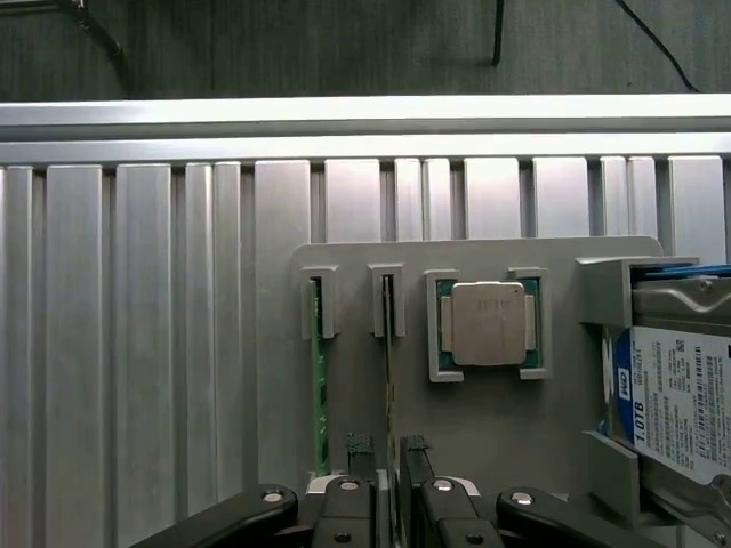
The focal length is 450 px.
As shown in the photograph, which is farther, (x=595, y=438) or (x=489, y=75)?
(x=489, y=75)

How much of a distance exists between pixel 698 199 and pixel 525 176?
0.101 m

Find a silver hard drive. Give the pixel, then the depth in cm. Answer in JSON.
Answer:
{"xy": [685, 399], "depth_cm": 18.0}

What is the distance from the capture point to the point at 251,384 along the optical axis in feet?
0.829

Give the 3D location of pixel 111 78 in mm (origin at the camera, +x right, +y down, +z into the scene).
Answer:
(-622, -495, 1094)

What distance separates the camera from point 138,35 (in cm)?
110.5

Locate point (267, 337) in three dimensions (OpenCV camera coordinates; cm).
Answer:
(-5.4, 3.2, 25.2)

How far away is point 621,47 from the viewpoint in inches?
45.44

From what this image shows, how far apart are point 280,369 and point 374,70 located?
1046mm

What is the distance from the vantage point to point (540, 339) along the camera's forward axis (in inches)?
9.33

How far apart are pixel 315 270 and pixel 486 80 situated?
1.087 metres

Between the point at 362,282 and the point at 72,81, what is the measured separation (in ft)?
3.961

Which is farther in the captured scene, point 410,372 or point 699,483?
point 410,372

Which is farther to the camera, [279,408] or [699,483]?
[279,408]

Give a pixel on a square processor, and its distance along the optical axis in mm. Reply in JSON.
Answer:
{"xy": [488, 327], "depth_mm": 233}

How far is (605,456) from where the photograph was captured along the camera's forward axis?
9.02 inches

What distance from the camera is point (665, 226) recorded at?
0.261m

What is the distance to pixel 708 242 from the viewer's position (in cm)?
25.8

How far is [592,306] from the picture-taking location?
0.238 meters

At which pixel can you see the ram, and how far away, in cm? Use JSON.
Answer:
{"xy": [387, 367], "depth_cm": 23.1}
